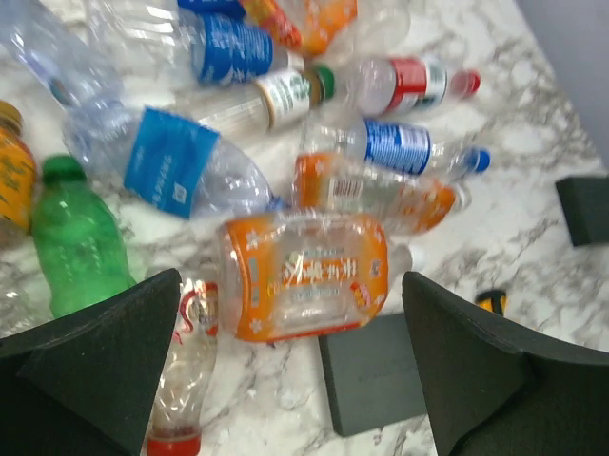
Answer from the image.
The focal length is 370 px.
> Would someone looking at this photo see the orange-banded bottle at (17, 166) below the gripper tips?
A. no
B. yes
A.
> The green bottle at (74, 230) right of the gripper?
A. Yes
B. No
B.
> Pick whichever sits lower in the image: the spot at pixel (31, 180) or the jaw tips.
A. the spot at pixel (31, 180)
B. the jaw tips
B.
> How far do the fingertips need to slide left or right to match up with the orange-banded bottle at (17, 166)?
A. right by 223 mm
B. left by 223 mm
B.
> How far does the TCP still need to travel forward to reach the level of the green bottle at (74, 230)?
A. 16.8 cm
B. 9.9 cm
B.
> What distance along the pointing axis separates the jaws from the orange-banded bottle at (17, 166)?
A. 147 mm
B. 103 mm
A.
